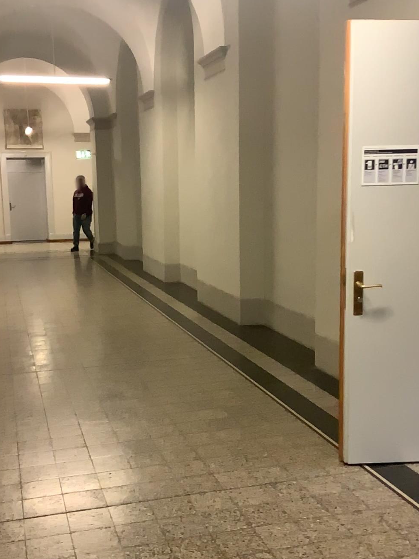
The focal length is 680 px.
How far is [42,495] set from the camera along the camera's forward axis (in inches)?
134

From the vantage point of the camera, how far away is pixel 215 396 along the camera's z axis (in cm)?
501

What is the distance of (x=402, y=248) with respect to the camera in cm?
367

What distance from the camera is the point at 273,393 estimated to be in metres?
5.01

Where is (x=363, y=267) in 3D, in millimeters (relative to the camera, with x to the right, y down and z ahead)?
(818, -63, 3669)

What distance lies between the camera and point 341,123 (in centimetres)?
361

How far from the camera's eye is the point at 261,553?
9.48 feet

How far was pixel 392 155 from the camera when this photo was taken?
359 cm

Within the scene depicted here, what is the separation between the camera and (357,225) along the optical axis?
364 centimetres

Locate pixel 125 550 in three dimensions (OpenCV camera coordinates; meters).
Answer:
(-0.36, 1.16, 2.91)

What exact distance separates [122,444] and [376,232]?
1.92 meters

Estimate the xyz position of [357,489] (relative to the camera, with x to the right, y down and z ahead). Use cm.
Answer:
(74, 106, 348)

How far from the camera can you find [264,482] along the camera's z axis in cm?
357

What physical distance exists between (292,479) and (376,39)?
7.59ft
